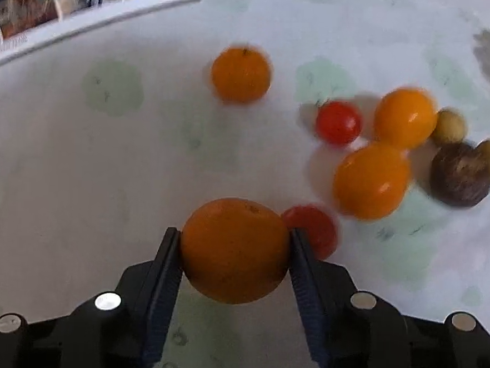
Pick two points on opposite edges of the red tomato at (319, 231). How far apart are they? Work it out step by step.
Actual size ≈ 2.7 cm
Endpoints: (294, 205), (336, 249)
Apparent size = √((336 − 294)² + (249 − 205)²) = 61 px
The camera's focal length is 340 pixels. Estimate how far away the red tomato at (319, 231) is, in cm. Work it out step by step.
Depth = focal length × actual size ÷ apparent size = 340 × 2.7 ÷ 61 = 15.0 cm
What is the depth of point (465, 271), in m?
0.14
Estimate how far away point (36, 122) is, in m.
0.21
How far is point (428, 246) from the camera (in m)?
0.15
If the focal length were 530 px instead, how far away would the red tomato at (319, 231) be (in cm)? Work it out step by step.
Depth = focal length × actual size ÷ apparent size = 530 × 2.7 ÷ 61 = 23.5 cm
